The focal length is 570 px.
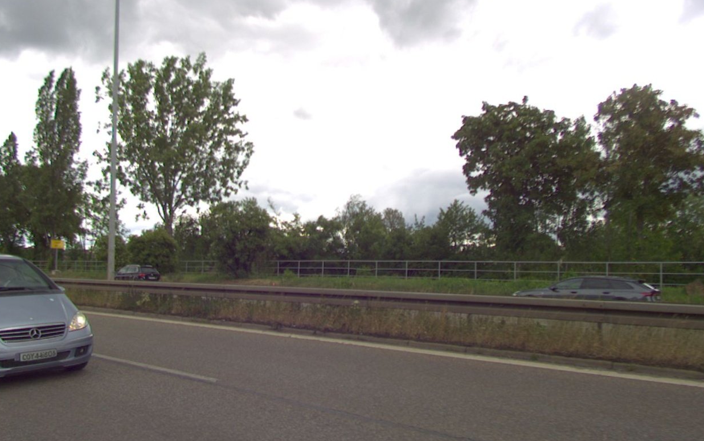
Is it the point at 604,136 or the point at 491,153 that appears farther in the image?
the point at 491,153

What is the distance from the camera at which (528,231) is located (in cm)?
3254

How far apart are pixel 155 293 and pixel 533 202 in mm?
25477

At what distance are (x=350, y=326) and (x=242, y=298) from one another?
11.7 ft

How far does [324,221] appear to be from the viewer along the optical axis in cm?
4138

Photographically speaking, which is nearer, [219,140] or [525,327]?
[525,327]

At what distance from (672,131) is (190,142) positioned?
133 ft

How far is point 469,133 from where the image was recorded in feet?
111

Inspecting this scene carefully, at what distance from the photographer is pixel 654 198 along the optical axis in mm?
28905

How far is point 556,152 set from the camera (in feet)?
105

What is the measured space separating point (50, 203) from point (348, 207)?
30091 millimetres

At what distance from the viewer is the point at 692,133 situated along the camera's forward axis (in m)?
27.4

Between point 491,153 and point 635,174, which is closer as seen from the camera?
point 635,174

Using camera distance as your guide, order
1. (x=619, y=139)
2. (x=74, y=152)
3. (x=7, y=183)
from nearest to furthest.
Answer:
(x=619, y=139)
(x=74, y=152)
(x=7, y=183)

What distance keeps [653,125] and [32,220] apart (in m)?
64.2

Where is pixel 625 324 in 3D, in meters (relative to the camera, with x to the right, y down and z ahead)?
(3.82, 1.43, 8.39)

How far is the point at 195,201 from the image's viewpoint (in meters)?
50.3

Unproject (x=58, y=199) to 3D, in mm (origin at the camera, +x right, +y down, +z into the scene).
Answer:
(-29279, -2050, 54140)

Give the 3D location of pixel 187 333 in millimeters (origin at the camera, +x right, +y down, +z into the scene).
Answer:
(-3094, 2053, 10300)

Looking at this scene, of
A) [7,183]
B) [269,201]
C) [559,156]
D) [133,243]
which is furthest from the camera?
[7,183]

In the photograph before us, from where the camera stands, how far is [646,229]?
29532mm

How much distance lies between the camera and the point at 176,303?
538 inches

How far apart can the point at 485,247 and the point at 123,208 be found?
29.3 m
